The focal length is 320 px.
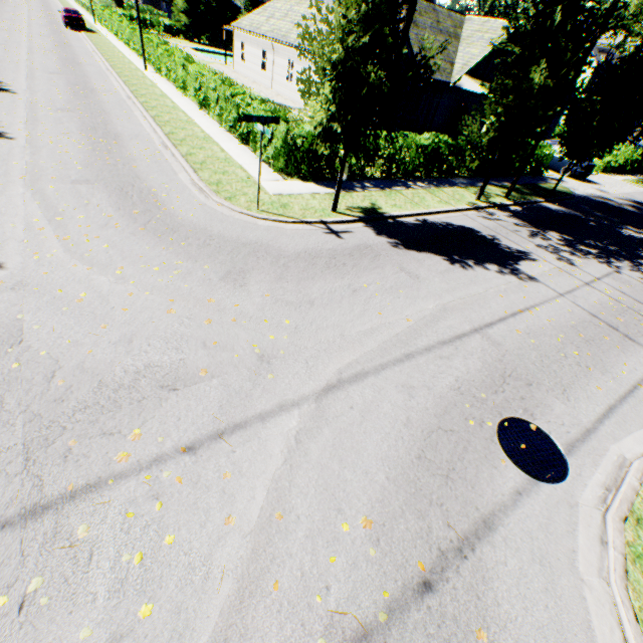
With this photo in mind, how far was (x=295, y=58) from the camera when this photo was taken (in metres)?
24.8

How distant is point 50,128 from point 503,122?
16.9 metres

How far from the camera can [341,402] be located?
523 centimetres

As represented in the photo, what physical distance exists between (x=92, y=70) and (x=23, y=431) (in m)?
26.8

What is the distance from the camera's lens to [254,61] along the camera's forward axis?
30062mm

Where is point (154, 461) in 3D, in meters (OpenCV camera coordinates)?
(-2.11, 1.77, 4.06)

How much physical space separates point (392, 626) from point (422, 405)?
295 centimetres

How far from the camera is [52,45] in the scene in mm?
24953

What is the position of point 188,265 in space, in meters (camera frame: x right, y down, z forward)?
(-2.99, -1.25, 7.21)

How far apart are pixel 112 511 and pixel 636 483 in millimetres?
7406

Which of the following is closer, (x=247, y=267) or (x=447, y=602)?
(x=447, y=602)

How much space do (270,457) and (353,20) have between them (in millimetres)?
9112

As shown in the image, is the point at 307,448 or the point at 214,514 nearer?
the point at 214,514

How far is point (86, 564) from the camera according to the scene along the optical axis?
3.24 m

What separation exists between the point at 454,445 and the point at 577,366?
13.8ft

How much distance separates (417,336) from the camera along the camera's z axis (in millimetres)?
6855

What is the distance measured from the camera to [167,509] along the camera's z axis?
12.2 feet

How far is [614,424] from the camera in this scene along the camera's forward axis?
5.99 metres

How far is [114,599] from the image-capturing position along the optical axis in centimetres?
309

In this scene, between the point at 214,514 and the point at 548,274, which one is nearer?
the point at 214,514

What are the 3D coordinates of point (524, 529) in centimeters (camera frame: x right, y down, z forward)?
(270, 277, 427)

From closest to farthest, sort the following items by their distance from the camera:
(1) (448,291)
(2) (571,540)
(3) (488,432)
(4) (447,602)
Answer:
(4) (447,602) < (2) (571,540) < (3) (488,432) < (1) (448,291)

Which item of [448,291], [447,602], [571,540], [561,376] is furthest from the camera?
[448,291]
